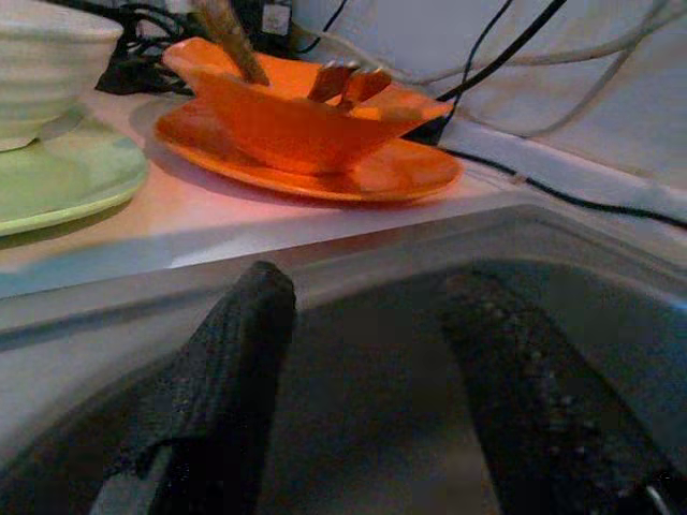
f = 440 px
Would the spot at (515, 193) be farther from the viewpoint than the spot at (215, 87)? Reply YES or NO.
YES
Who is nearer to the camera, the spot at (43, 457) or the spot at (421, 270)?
spot at (43, 457)
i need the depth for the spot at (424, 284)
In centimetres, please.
22.3
